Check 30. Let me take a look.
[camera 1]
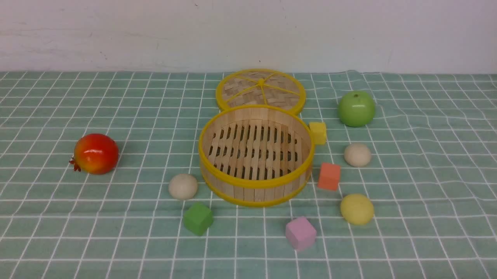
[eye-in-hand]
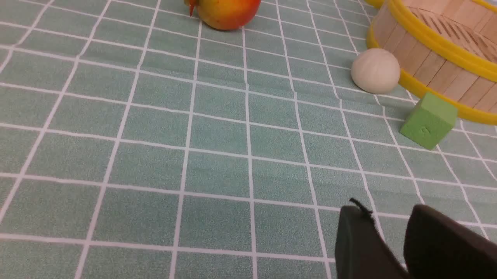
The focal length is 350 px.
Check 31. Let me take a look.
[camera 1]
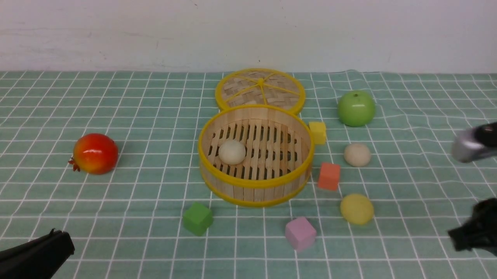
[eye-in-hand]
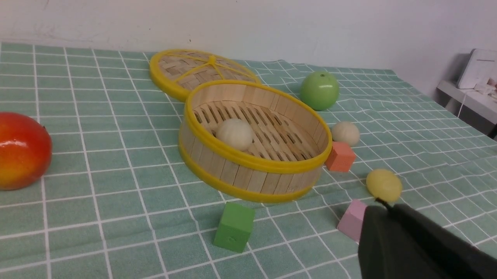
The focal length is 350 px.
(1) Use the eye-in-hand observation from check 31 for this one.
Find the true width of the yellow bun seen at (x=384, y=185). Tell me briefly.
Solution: Approximately 5.3 centimeters.
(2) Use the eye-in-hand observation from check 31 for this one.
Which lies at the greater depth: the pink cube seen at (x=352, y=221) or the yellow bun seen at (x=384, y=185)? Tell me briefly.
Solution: the yellow bun
